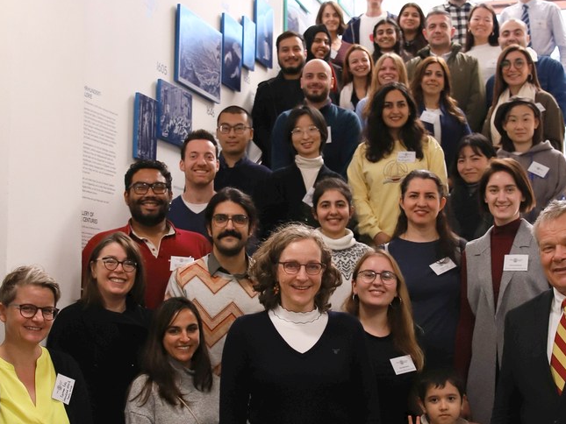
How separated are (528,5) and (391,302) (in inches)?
170

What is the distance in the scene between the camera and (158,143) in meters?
5.02

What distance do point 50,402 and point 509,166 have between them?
2.02 metres

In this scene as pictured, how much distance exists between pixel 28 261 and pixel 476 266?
5.95 ft

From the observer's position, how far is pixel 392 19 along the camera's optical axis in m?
6.38

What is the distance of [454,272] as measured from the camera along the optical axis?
11.4 ft

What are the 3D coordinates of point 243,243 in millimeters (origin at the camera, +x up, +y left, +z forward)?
(-127, 156, 3392)

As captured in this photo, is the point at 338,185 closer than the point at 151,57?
Yes

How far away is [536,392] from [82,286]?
2.35 m

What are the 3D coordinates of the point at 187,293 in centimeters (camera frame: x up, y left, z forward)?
(-31, 37, 329)

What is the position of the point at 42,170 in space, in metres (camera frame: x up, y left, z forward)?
(0.18, 1.01, 3.62)

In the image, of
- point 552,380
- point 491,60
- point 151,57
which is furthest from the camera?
point 491,60

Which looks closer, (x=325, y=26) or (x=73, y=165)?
(x=73, y=165)

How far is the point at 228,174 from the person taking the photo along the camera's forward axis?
15.2ft

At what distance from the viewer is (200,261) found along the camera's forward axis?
3408 mm

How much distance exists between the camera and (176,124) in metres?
5.23

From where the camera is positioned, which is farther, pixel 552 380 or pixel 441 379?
pixel 441 379

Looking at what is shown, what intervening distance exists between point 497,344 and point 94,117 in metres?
2.28

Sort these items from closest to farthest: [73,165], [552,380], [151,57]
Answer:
[552,380]
[73,165]
[151,57]

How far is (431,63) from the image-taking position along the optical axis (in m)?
5.00

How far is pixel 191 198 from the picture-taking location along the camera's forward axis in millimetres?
4236

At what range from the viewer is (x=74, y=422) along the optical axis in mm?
2809

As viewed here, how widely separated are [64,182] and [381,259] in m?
1.51
